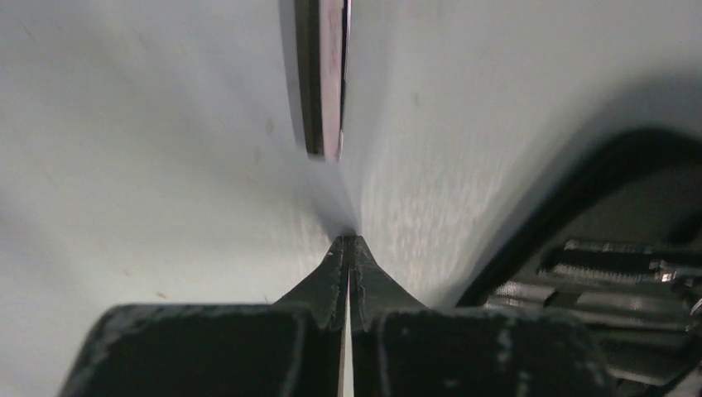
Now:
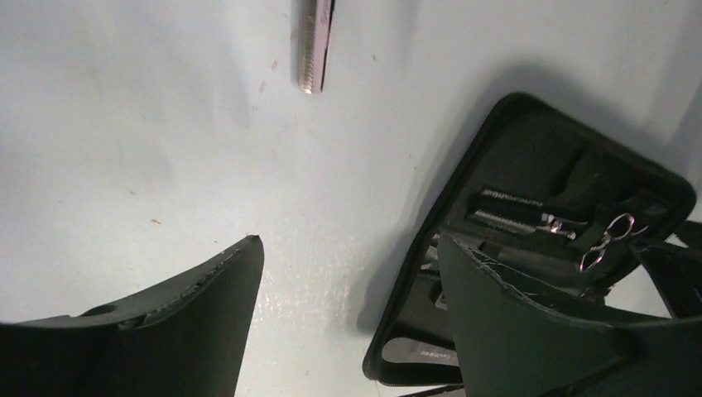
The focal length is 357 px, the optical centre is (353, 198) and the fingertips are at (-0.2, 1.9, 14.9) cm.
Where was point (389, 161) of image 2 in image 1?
[438, 217]
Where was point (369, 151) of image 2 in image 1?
[410, 210]
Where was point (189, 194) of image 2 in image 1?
[191, 269]
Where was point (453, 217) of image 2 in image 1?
[522, 273]
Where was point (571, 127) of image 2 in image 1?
out of view
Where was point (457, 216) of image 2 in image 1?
[527, 272]
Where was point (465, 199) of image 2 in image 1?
[540, 254]
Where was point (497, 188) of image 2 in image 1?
[587, 238]
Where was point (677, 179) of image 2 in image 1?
out of view
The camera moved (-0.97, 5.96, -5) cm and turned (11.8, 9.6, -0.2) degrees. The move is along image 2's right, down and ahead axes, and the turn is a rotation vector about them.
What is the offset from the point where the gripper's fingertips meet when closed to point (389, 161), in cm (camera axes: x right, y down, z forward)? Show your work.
Same point in image 1: (438, 217)
Lens distortion: small
With the camera's turn undone = (438, 217) rotated by (-11.8, -9.6, 0.2) degrees = (378, 292)
Shift in y = 292 − 161 = 131 px
Pixels from centre = 292 − 198 = 94 px
Depth = (focal length × move down − pixels from centre × move ahead) ÷ shift = (357 × 5.96 − 94 × (-5)) ÷ 131 = (2127.72 − (-470)) ÷ 131 = 2597.72 ÷ 131 = 19.8 cm
Right of the camera = (x − centre x) × depth ÷ focal length = (389 − 353) × 19.8 ÷ 357 = 2.0 cm
Down from the camera = (y − centre y) × depth ÷ focal length = (161 − 198) × 19.8 ÷ 357 = -2.1 cm
Offset = (right, down, depth) − fingertips = (2.0, -2.1, 19.8) − (-0.2, 1.9, 14.9) = (2.2, -4.0, 4.9) cm
Would the fingertips close on that exact spot? no
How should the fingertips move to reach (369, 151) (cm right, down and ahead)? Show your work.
Same point in image 1: (410, 210)
Lens distortion: small
With the camera's turn undone = (410, 210) rotated by (-11.8, -9.6, 0.2) degrees = (350, 285)
Shift in y = 285 − 151 = 134 px
Pixels from centre = 285 − 198 = 87 px
Depth = (focal length × move down − pixels from centre × move ahead) ÷ shift = (357 × 5.96 − 87 × (-5)) ÷ 134 = (2127.72 − (-435)) ÷ 134 = 2562.72 ÷ 134 = 19.1 cm
Right of the camera = (x − centre x) × depth ÷ focal length = (369 − 353) × 19.1 ÷ 357 = 0.9 cm
Down from the camera = (y − centre y) × depth ÷ focal length = (151 − 198) × 19.1 ÷ 357 = -2.5 cm
Offset = (right, down, depth) − fingertips = (0.9, -2.5, 19.1) − (-0.2, 1.9, 14.9) = (1.1, -4.4, 4.2) cm
Would the fingertips close on that exact spot? no
